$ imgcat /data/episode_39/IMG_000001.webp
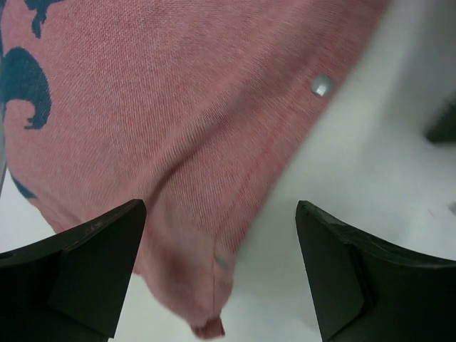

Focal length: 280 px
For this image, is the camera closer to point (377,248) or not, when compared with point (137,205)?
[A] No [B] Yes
B

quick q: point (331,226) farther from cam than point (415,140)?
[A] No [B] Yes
A

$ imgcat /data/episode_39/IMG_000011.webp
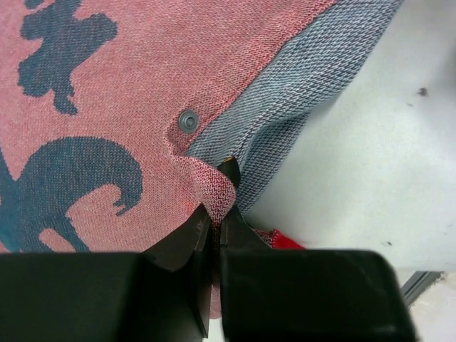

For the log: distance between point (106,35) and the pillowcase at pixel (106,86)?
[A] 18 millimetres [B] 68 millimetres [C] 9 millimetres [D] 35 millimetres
D

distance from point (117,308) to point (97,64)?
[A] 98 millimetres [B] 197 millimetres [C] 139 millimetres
B

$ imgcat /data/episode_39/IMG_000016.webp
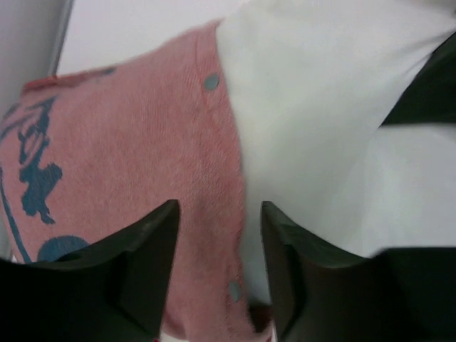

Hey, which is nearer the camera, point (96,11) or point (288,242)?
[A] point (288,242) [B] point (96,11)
A

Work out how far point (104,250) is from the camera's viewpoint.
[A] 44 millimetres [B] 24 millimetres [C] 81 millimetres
C

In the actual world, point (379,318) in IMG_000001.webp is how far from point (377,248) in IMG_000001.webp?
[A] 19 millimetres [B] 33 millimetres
A

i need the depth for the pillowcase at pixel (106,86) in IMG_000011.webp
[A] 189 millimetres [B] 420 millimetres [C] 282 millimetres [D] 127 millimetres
A

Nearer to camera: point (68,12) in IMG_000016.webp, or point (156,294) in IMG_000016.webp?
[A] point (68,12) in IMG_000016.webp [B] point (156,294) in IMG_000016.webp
B

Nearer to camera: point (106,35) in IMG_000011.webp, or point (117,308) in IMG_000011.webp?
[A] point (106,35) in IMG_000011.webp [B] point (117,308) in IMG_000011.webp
B

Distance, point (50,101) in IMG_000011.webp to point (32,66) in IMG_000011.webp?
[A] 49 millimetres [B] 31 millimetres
B

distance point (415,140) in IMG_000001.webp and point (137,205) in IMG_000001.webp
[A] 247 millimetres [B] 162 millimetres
B

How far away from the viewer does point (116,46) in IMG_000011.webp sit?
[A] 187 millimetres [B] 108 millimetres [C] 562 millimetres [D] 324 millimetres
A

